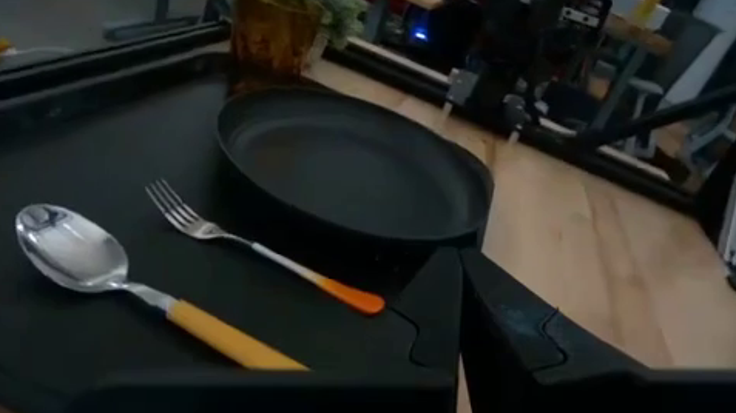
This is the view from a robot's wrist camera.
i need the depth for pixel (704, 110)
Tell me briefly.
649 millimetres, roughly.
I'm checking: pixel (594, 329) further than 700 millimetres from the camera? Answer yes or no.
no
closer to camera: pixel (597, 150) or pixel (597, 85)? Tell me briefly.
Going with pixel (597, 150).
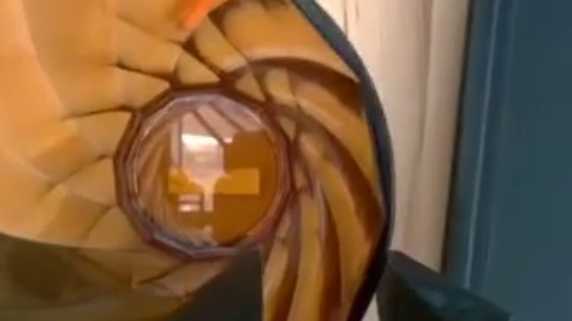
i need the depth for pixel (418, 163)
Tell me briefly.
210 millimetres, roughly.
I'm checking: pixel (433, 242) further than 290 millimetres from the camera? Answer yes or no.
no
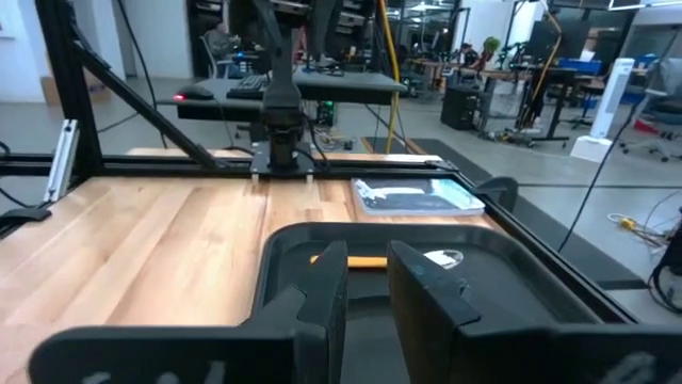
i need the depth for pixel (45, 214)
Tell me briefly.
502 millimetres, roughly.
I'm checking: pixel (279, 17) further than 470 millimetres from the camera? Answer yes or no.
no
